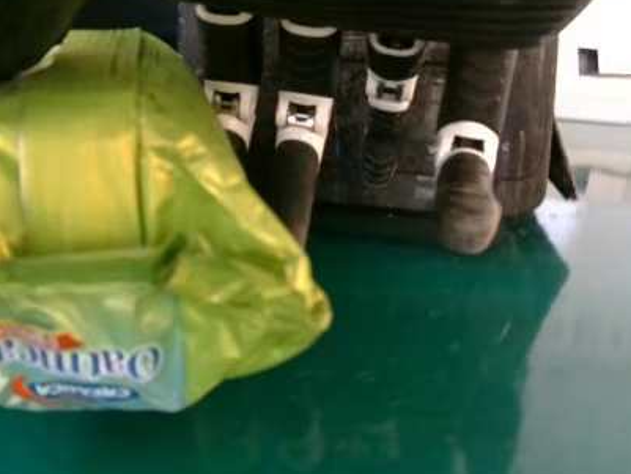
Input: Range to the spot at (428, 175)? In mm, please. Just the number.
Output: 185
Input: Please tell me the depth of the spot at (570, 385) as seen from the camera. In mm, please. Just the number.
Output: 110
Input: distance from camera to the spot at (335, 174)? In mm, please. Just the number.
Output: 191
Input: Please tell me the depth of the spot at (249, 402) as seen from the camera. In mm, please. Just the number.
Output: 107
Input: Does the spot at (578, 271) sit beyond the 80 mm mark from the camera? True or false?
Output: true
